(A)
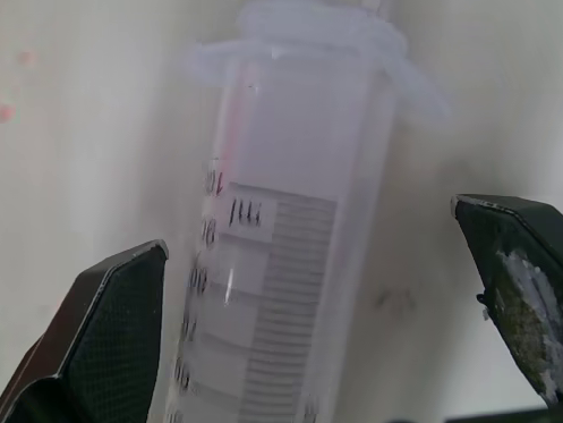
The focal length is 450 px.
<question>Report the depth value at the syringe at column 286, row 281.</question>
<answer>roughly 0.087 metres</answer>
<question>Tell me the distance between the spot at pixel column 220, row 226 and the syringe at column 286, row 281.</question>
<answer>roughly 0.017 metres</answer>
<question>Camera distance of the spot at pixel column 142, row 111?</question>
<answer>roughly 0.119 metres</answer>
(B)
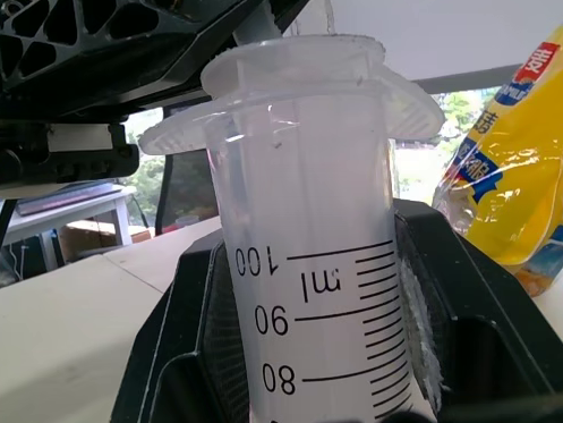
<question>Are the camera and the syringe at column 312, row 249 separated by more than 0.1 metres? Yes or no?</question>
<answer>no</answer>
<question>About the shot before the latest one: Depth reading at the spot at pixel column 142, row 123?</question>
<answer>roughly 0.119 metres</answer>
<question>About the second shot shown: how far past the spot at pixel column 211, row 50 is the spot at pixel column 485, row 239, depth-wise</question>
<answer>roughly 0.255 metres</answer>
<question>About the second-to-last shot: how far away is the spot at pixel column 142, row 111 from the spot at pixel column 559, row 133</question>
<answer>roughly 0.100 metres</answer>
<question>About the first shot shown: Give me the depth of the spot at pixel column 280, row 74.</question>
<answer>roughly 0.092 metres</answer>
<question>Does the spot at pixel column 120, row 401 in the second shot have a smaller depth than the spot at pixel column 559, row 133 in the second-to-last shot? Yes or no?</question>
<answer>yes</answer>
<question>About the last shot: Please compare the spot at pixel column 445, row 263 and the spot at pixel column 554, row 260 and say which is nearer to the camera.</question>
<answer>the spot at pixel column 445, row 263</answer>
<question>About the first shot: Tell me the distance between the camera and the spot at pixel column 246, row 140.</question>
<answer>roughly 0.091 metres</answer>
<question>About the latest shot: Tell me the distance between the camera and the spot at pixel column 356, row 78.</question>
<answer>roughly 0.078 metres</answer>
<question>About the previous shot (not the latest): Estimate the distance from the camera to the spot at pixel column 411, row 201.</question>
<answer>roughly 0.102 metres</answer>
